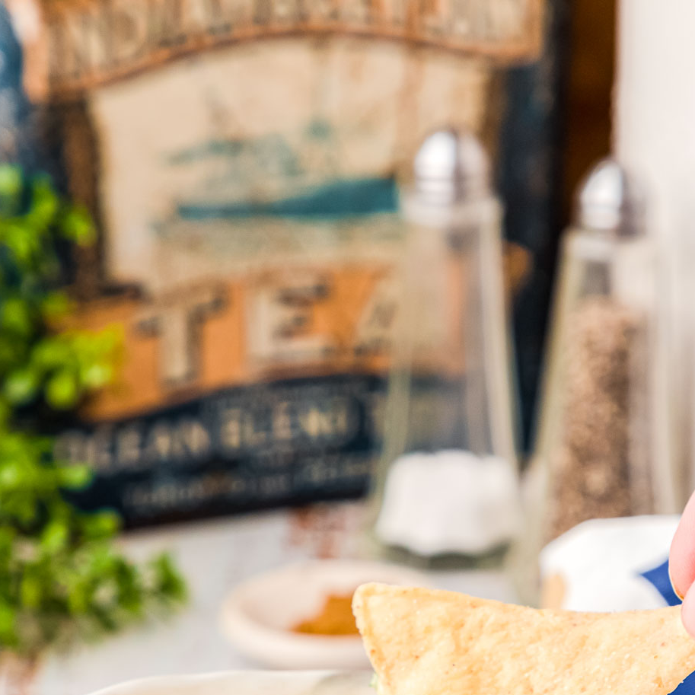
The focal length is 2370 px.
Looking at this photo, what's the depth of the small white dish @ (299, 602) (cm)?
About 70.4 cm.
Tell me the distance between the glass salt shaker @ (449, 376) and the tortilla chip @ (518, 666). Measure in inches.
About 13.4 in.
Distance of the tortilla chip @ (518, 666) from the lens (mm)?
About 445 mm.
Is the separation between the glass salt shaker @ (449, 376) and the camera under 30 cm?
No.
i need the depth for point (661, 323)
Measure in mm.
About 732 mm.
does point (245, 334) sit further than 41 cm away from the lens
Yes.
